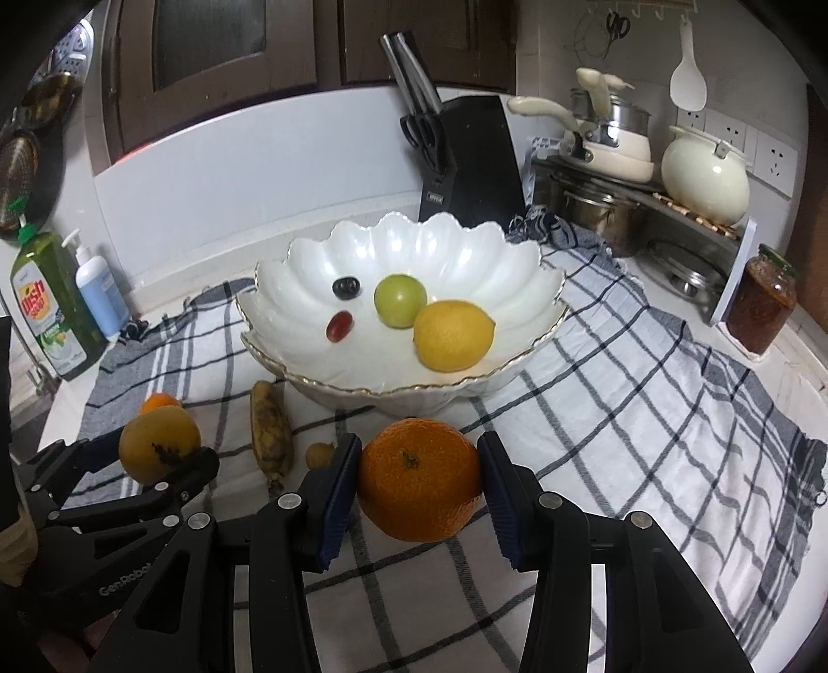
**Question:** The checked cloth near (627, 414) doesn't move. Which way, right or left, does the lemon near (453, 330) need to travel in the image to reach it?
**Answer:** right

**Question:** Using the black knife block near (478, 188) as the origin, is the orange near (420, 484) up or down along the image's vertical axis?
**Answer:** down

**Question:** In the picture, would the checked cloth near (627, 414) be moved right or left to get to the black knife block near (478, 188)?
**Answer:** left

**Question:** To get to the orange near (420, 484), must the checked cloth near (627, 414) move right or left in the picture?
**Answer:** left

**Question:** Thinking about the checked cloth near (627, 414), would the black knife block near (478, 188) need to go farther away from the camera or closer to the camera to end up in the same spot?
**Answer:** closer

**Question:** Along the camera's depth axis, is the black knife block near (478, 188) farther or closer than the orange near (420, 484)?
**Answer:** farther

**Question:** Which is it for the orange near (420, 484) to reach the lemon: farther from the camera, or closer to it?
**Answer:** farther

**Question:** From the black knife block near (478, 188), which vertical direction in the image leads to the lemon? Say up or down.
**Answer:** down

